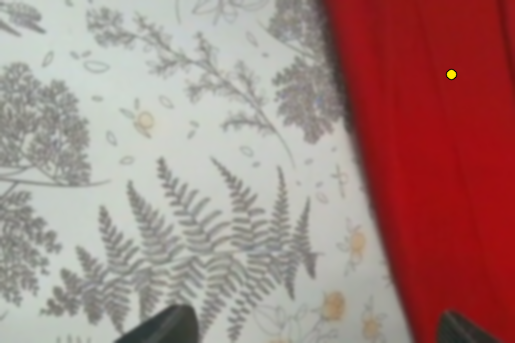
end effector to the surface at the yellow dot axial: 11.1 inches
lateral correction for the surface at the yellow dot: 3.7 inches to the right
